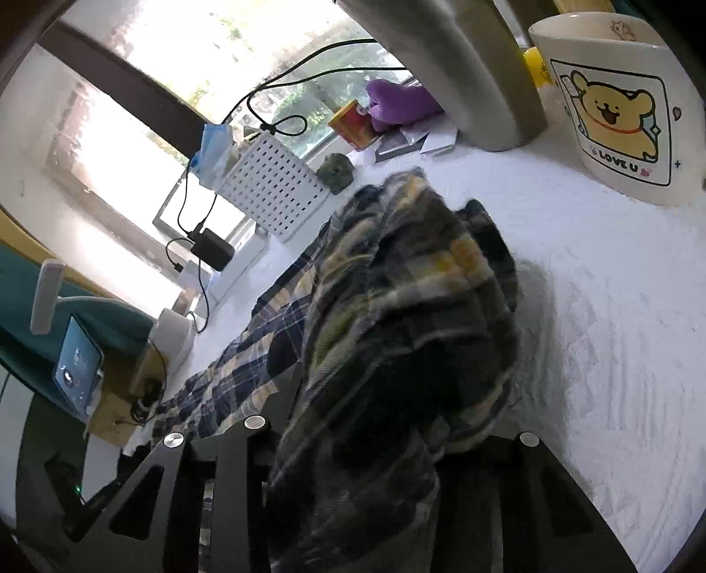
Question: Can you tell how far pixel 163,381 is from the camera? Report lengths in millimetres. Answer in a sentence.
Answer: Pixel 163,381 lies at roughly 458 millimetres from the camera.

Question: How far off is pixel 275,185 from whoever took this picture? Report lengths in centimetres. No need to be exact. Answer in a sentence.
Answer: The distance from the camera to pixel 275,185 is 29 centimetres.

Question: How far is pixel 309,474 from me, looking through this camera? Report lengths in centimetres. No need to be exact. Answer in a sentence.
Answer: In this image, the depth of pixel 309,474 is roughly 6 centimetres.

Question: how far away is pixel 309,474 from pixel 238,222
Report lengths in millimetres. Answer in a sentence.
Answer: The distance of pixel 238,222 from pixel 309,474 is about 2254 millimetres.

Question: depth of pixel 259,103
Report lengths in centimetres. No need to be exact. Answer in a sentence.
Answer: Pixel 259,103 has a depth from the camera of 143 centimetres.

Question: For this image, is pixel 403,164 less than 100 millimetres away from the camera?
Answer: no

